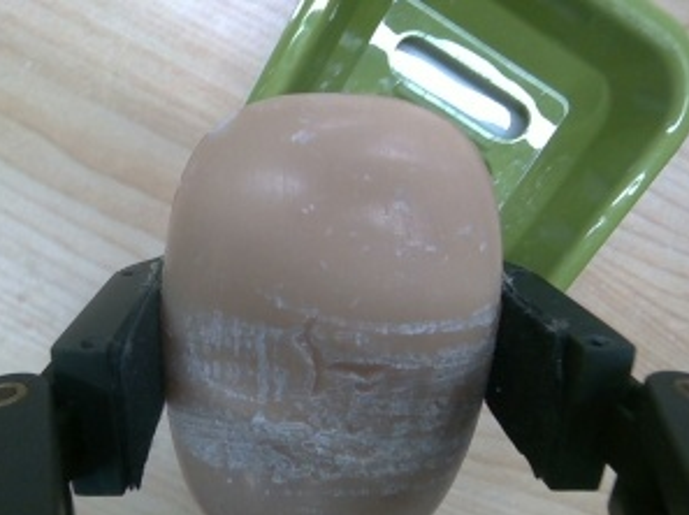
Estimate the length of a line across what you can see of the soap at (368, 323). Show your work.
Physical size ≈ 5.3 cm
Edges: (163, 323), (495, 323)
Apparent size = 495 - 163 = 332 px
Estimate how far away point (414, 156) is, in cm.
7.2
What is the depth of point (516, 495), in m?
0.185
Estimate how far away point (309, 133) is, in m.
0.072
